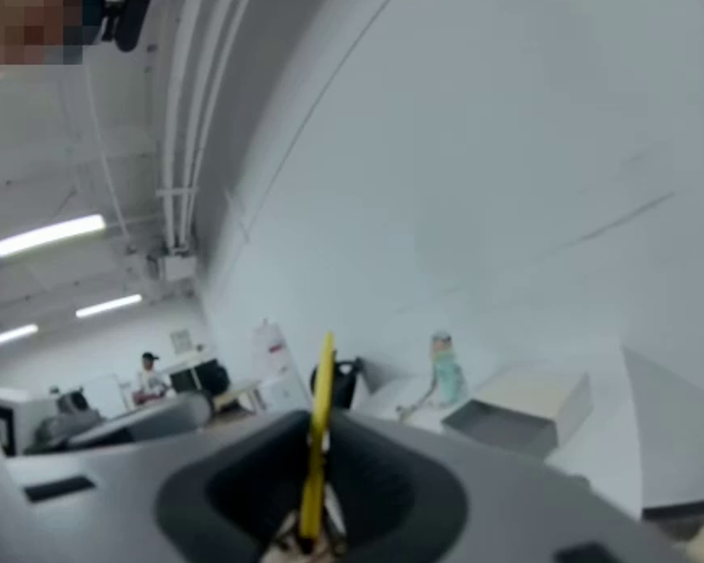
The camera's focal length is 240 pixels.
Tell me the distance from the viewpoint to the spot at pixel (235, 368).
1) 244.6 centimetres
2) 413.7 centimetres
2
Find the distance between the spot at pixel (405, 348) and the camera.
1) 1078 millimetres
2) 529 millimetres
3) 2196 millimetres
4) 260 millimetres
1
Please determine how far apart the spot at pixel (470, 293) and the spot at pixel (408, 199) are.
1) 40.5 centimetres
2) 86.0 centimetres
1
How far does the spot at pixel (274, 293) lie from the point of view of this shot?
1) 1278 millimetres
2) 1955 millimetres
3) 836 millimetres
2
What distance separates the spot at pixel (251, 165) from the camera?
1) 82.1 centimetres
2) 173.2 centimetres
2
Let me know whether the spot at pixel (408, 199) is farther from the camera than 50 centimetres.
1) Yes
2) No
1
